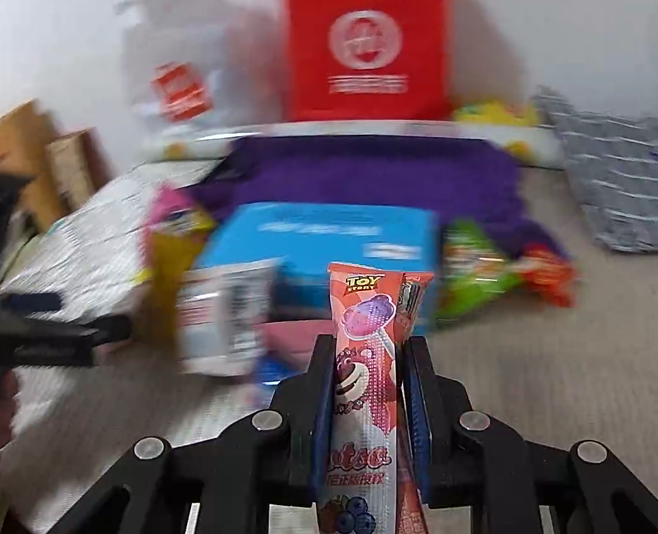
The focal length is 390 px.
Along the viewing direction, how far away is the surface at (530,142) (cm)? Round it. Somewhere near 43 centimetres.
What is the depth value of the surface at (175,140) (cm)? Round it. Roughly 55 centimetres.
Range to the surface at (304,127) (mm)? The depth is 499 millimetres.
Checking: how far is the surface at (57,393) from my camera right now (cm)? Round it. 24 centimetres.
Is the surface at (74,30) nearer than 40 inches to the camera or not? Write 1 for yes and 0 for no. 1
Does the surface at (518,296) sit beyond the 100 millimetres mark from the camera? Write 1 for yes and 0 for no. 1
